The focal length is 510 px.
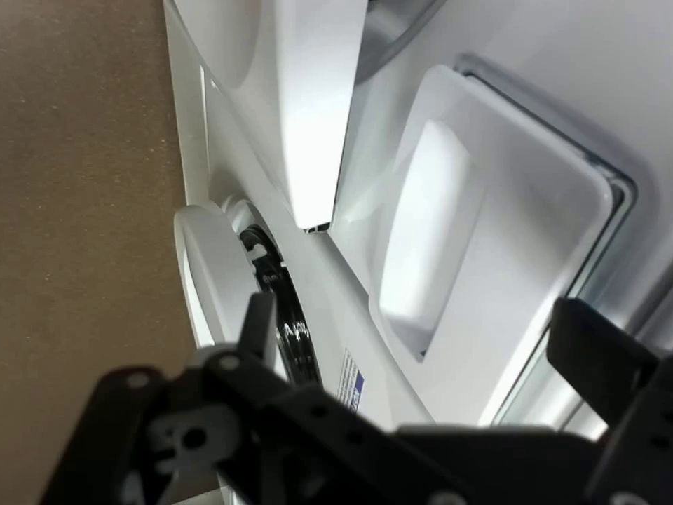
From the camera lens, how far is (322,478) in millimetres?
82

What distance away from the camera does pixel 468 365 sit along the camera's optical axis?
0.195 metres

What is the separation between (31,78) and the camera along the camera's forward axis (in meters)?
0.821

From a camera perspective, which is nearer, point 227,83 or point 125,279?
point 227,83

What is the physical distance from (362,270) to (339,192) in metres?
0.049

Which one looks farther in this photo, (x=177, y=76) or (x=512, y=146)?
(x=177, y=76)

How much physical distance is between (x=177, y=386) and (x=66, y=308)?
3.835 ft

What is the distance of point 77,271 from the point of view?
1.080 meters

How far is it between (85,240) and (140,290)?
191 mm

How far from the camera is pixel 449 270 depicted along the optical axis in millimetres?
204

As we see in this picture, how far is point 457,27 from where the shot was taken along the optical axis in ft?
0.634

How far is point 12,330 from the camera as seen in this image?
1.102 m

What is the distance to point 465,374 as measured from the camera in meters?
0.198

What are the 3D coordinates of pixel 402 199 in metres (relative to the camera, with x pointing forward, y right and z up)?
(0.218, 0.027, 0.022)

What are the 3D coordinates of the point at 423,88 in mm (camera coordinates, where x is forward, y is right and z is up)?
(195, 32, 62)

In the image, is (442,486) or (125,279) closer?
(442,486)

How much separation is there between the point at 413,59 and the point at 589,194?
0.111m
